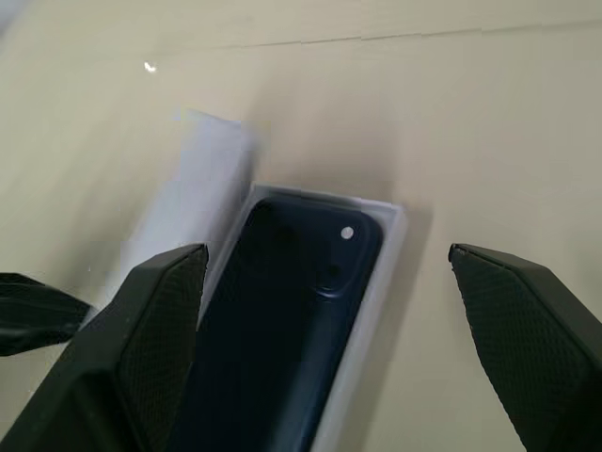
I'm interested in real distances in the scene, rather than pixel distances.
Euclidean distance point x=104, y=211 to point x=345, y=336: 23.9 centimetres
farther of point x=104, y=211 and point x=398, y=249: point x=104, y=211
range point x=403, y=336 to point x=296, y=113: 15.8 centimetres
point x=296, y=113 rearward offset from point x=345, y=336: 9.2 centimetres
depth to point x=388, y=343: 14.9 centimetres
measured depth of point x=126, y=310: 6.4 centimetres
